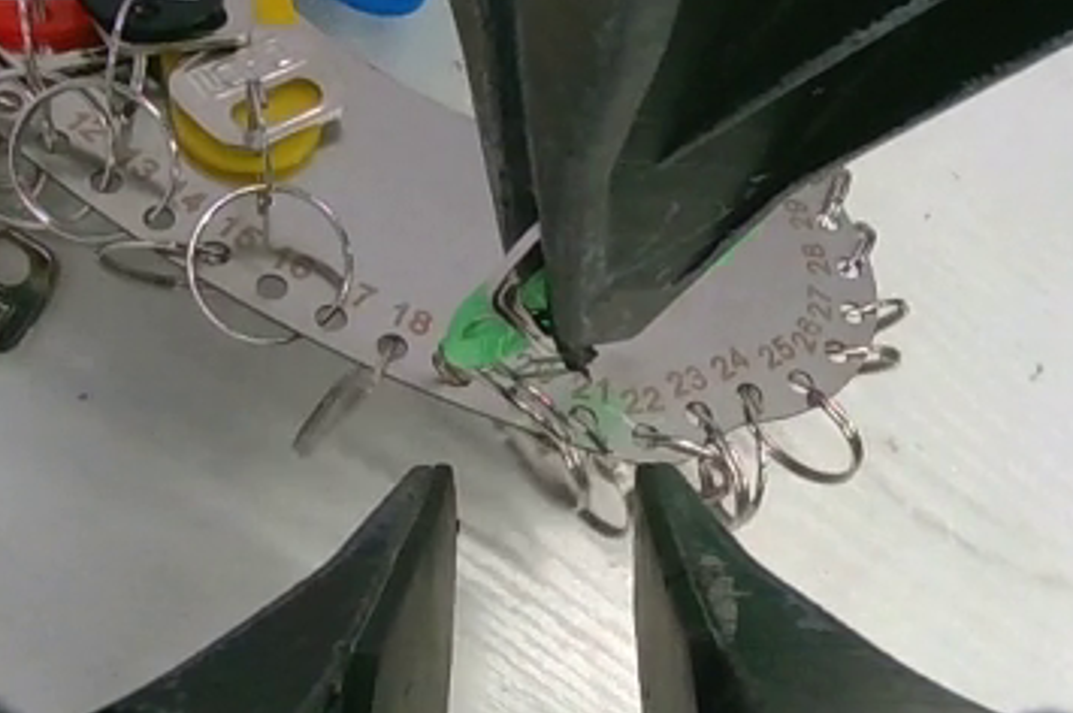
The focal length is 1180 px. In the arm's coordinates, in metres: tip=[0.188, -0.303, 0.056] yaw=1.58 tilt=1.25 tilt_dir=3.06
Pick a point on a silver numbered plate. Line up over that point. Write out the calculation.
Silver numbered plate: pixel (433, 234)
Going straight down, the gripper lands at: (465, 550)
Gap right in the picture ≈ -0.012 m
Gap up in the picture ≈ 0.042 m
Picture right, in the arm's axes = (cos(yaw), sin(yaw)) = (cos(1.58), sin(1.58)) = (-0.009, 1.000)
Picture up, in the arm's axes = (-sin(yaw), cos(yaw)) = (-1.000, -0.009)
Move = gap right * picture right + gap up * picture up = -0.012 * (-0.009, 1.000) + 0.042 * (-1.000, -0.009) = (-0.042, -0.012) m
New position = tip + move = (0.188, -0.303) + (-0.042, -0.012) = (0.146, -0.315) m
Distance to move = sqrt((-0.042)^2 + (-0.012)^2) = 0.044 m
Lined up to begin with (within 0.02 m)? 0.044 >= 0.02, so no
